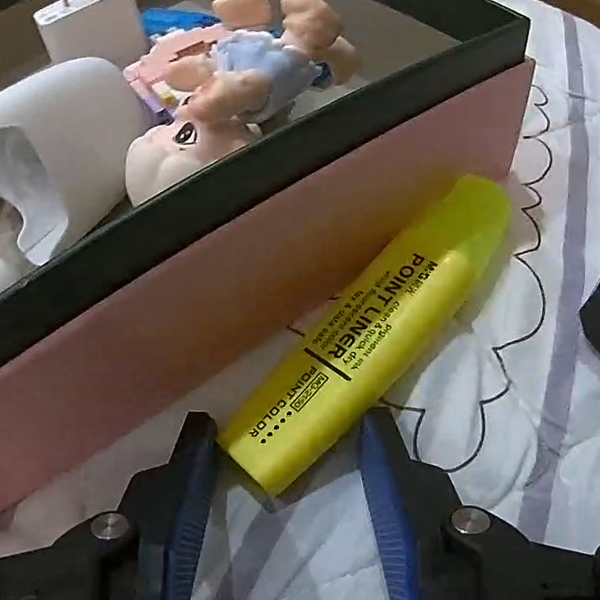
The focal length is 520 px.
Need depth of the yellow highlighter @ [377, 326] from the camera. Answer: ~12.0 cm
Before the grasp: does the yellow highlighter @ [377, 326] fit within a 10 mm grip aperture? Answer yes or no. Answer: no
